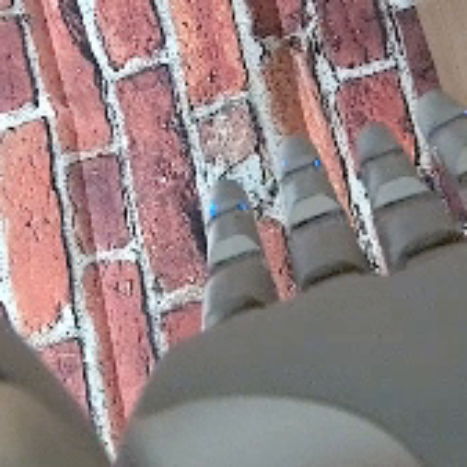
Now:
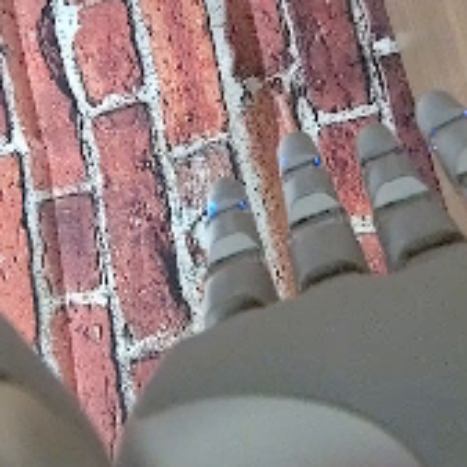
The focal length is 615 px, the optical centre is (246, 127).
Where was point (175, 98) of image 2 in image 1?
[195, 59]
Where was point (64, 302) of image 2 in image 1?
[95, 260]
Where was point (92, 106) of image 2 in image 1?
[115, 70]
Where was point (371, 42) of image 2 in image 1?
out of view
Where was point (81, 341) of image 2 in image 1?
[113, 296]
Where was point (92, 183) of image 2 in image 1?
[118, 145]
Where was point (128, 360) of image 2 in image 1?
[159, 312]
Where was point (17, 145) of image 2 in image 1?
[44, 110]
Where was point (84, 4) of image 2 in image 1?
out of view
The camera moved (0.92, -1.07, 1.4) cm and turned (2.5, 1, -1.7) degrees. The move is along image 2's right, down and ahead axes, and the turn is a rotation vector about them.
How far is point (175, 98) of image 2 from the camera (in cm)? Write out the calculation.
Match in image 1: (195, 59)
Lens distortion: small, but non-square pixels can throw off triangulation
Depth by eye ≈ 56.0 cm
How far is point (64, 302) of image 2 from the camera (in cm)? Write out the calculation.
Match in image 1: (95, 260)
Lens distortion: small, but non-square pixels can throw off triangulation
Depth by eye ≈ 55.3 cm
